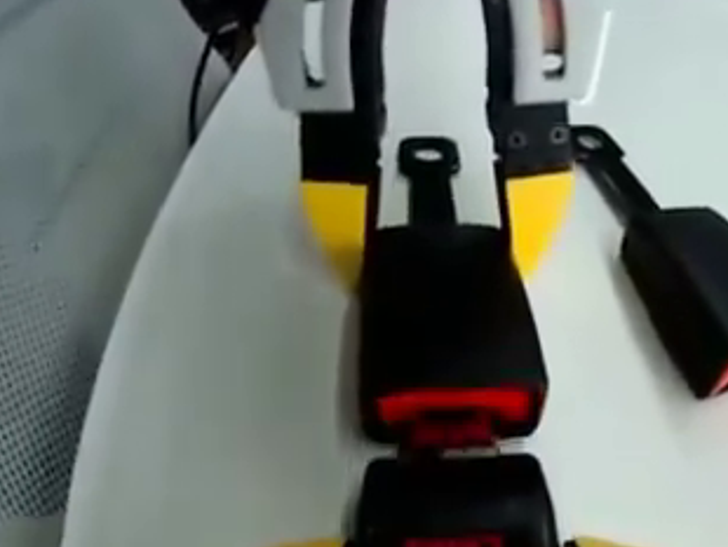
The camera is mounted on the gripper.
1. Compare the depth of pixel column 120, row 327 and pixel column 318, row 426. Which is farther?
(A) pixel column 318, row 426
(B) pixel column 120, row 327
B
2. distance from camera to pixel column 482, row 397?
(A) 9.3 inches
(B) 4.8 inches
B
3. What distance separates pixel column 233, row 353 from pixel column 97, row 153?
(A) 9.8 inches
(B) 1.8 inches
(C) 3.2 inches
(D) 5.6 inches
D
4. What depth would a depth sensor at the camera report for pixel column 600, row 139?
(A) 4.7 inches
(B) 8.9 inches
B
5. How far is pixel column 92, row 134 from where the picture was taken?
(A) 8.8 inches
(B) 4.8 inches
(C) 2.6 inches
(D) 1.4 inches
A
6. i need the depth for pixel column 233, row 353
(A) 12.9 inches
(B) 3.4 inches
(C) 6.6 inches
C
